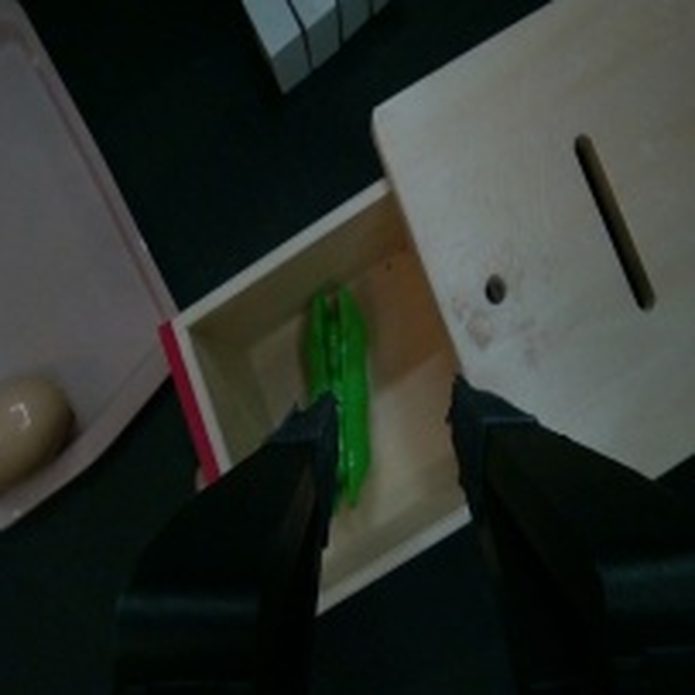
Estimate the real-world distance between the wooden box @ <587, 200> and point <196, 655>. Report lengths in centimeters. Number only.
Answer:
20.8
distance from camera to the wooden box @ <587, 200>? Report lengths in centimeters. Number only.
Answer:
22.1
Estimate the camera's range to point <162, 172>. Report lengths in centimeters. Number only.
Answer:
32.3
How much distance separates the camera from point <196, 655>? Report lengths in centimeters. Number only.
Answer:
7.1
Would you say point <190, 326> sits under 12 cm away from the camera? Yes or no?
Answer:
No.
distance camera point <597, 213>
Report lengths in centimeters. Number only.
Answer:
22.0
